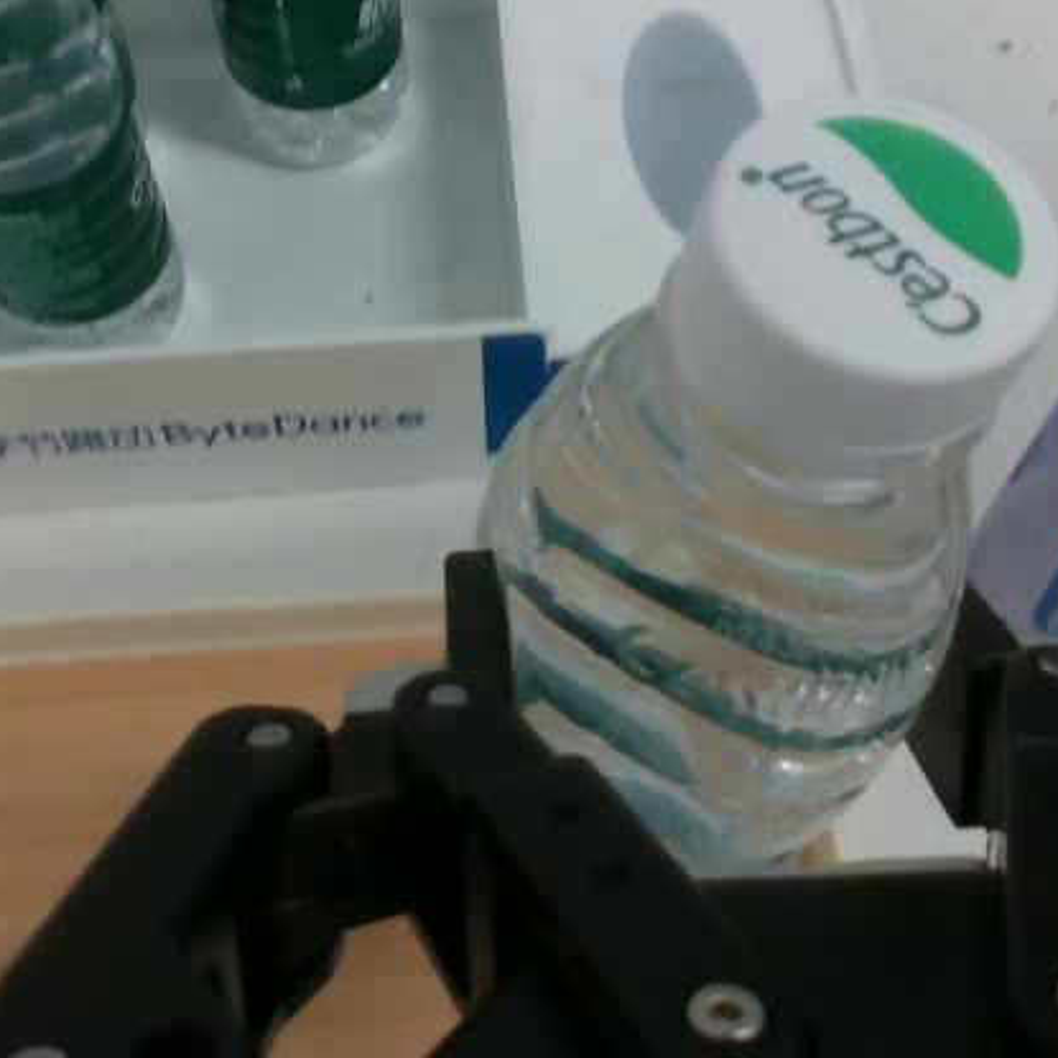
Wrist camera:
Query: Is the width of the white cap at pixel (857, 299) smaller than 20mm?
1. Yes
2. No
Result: 2
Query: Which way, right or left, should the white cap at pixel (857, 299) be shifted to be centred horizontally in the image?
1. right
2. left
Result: 2
